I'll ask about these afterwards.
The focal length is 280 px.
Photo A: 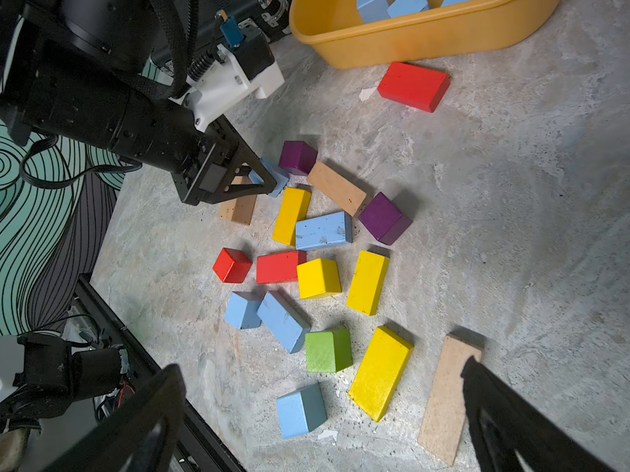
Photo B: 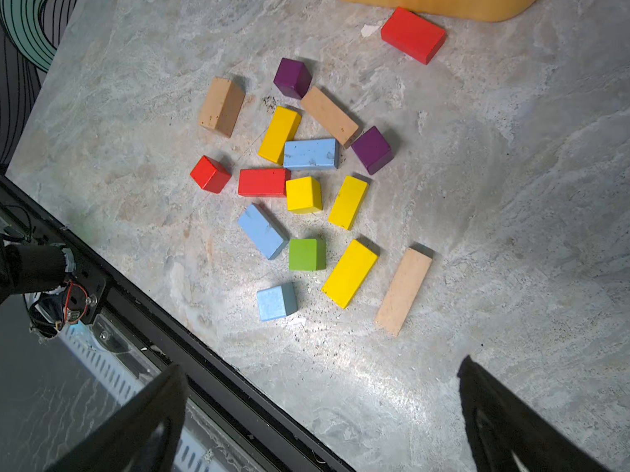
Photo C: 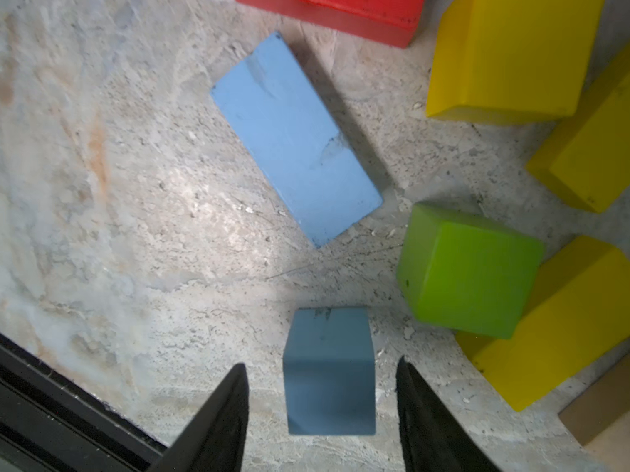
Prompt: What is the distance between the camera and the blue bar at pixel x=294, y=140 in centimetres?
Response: 9.1

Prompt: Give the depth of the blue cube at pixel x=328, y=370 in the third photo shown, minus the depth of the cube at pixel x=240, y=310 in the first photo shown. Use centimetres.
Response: -20.7

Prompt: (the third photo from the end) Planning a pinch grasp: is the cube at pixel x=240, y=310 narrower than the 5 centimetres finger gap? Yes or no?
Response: Yes

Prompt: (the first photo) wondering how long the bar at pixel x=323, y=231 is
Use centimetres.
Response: 6.1

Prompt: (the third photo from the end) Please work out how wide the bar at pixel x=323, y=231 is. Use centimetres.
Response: 3.0

